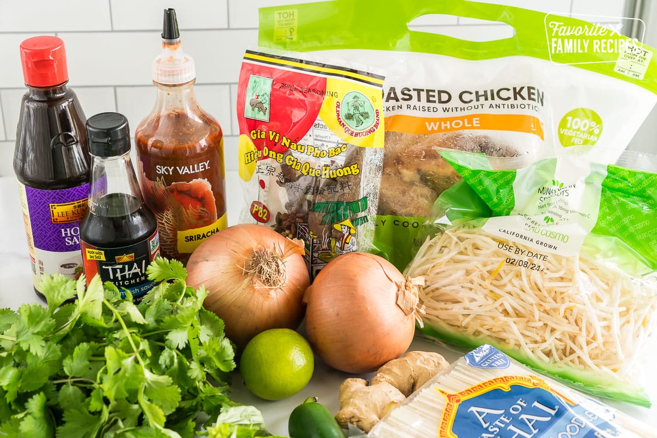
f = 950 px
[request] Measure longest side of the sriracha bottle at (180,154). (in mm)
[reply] 207mm.
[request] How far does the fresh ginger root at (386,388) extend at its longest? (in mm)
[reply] 92mm.
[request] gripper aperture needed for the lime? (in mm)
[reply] 57mm.
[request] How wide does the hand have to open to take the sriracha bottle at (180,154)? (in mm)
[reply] 68mm.
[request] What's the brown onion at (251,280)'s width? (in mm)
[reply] 99mm.
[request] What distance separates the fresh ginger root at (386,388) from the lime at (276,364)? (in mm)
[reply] 84mm.
